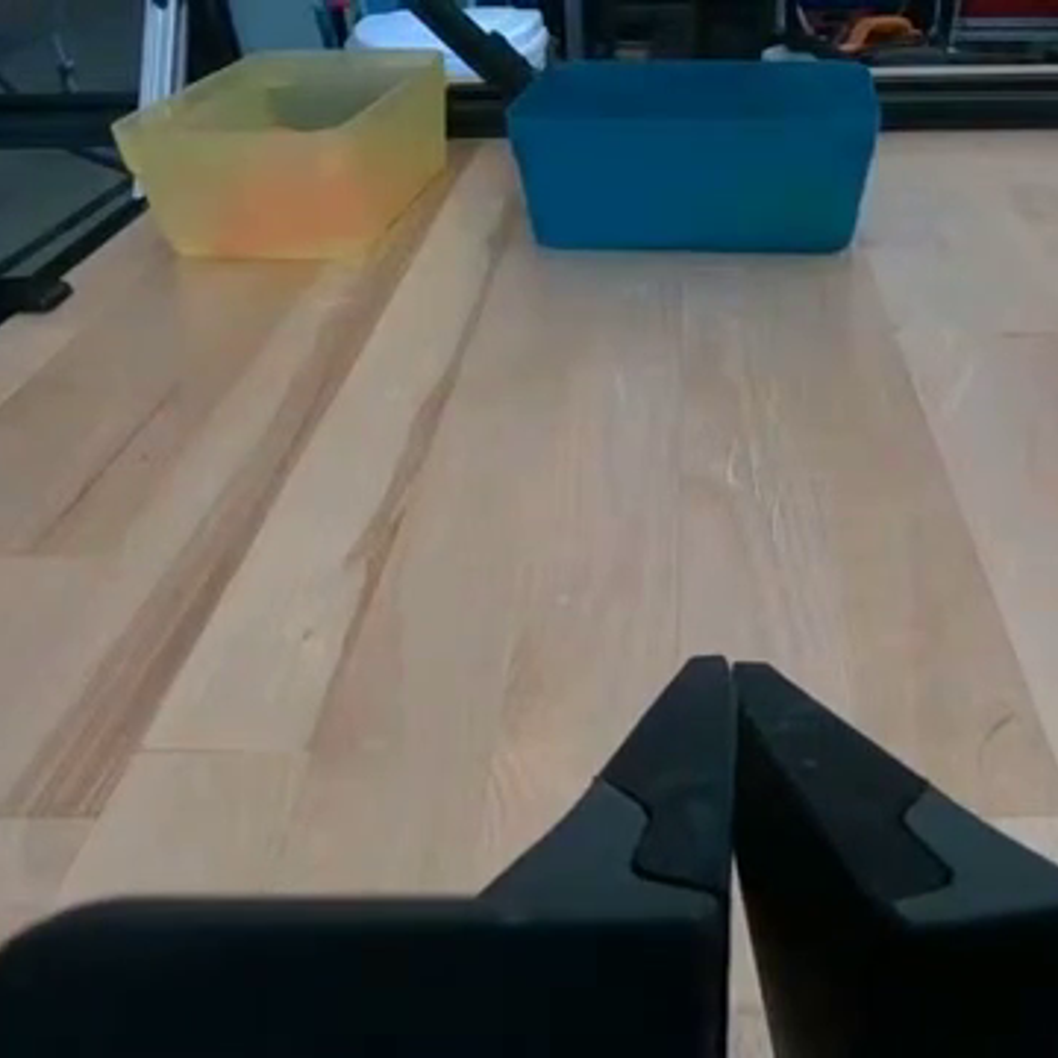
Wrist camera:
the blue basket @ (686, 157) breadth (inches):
7
